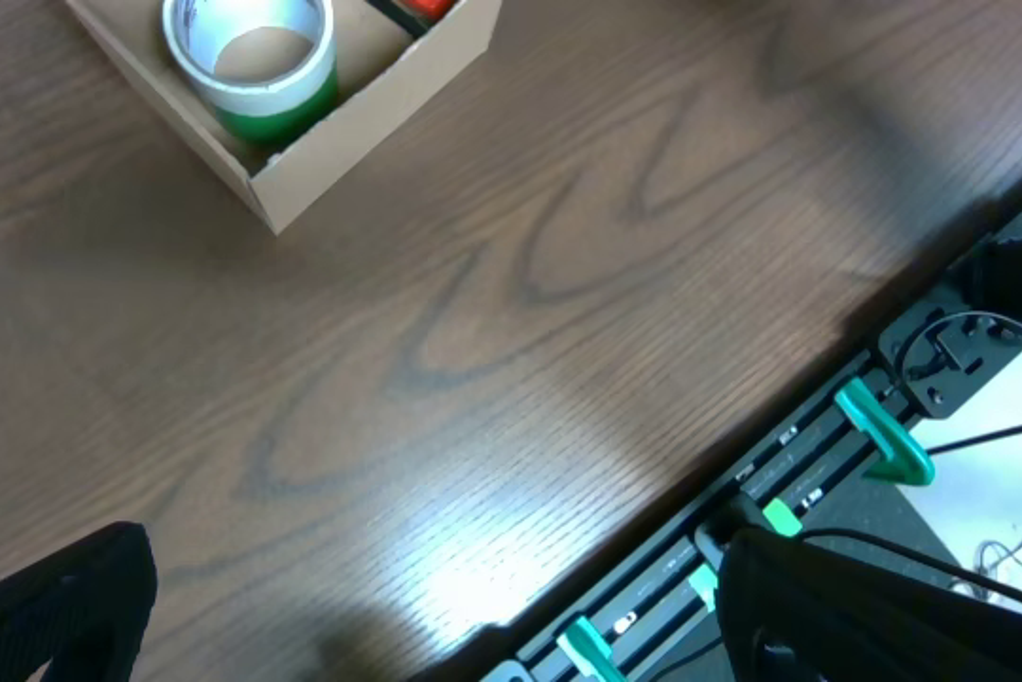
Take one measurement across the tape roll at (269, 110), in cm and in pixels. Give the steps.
Actual size ≈ 8.0 cm
Edge pixels: (186, 71), (335, 71)
Size in pixels = 335 − 186 = 149 px
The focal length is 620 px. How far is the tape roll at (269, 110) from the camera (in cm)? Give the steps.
Depth = focal length × actual size ÷ size in pixels = 620 × 8.0 ÷ 149 = 33.3 cm
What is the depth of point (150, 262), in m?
0.382
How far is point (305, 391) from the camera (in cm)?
38.2
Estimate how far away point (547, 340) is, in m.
0.398
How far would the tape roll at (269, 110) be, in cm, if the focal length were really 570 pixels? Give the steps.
Depth = focal length × actual size ÷ size in pixels = 570 × 8.0 ÷ 149 = 30.6 cm
